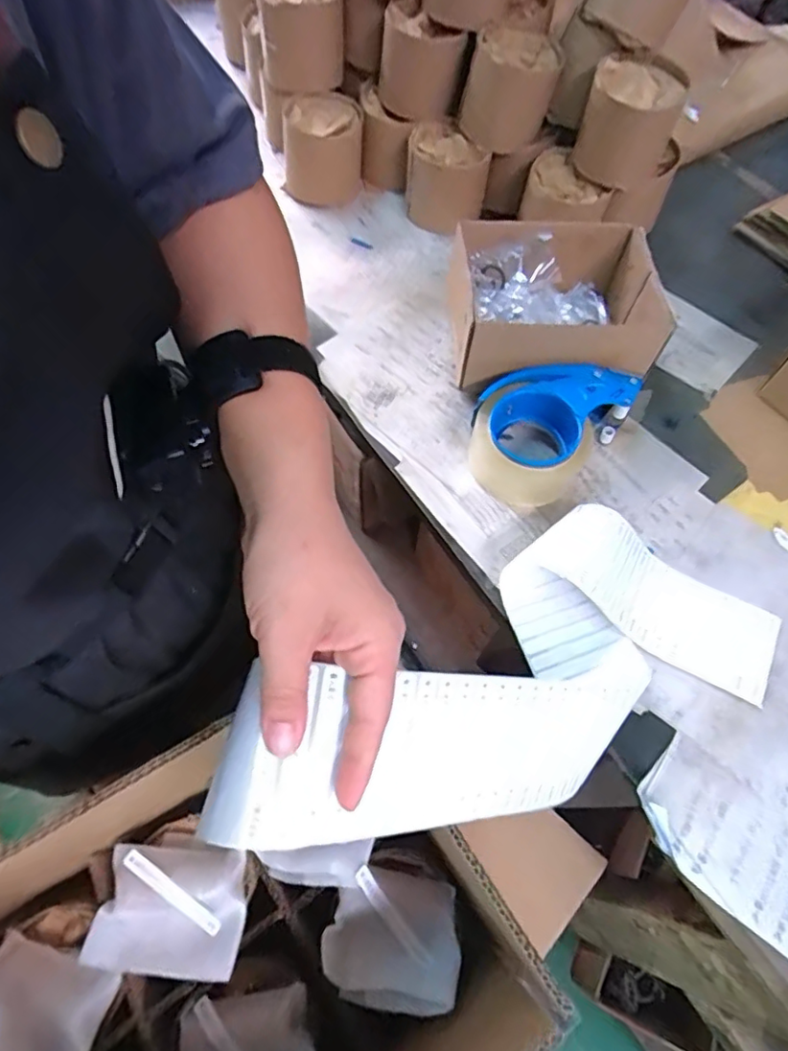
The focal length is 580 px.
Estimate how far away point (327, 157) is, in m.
0.665
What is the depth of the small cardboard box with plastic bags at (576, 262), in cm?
57.6
